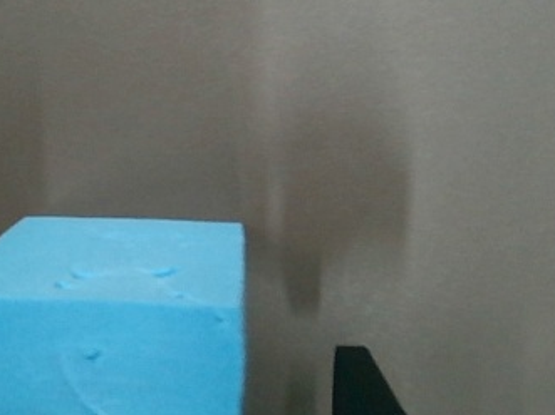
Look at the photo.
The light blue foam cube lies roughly 2.3 inches from the fingertips.
